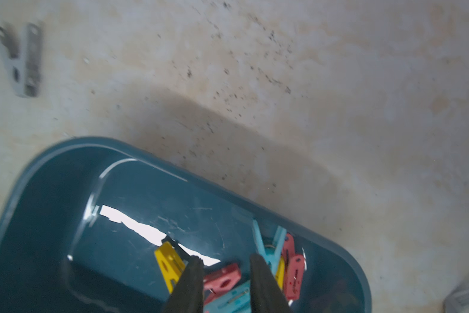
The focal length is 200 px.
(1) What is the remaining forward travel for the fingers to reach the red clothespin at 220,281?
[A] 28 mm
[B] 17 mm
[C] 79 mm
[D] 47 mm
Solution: [D] 47 mm
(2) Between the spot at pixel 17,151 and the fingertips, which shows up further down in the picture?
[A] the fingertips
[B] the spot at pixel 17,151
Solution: [A] the fingertips
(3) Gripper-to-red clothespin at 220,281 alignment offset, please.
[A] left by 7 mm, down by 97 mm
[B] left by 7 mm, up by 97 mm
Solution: [A] left by 7 mm, down by 97 mm
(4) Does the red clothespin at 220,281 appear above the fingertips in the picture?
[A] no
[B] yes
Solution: [A] no
